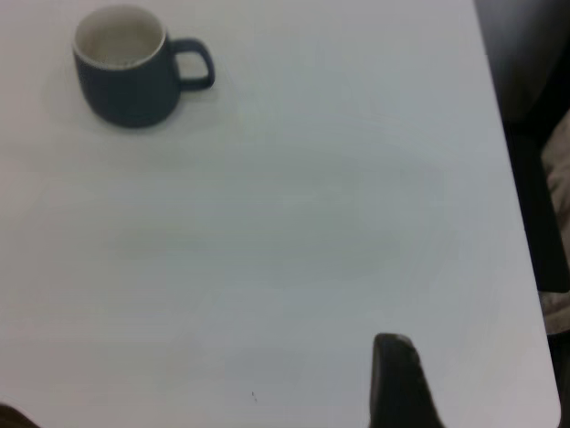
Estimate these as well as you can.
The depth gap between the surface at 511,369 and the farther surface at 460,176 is 8.4 cm.
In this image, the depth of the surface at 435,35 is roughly 64.1 cm.
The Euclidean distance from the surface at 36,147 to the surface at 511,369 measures 47.5 cm.
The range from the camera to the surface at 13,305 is 46.4 cm.
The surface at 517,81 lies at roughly 98.3 cm from the camera.
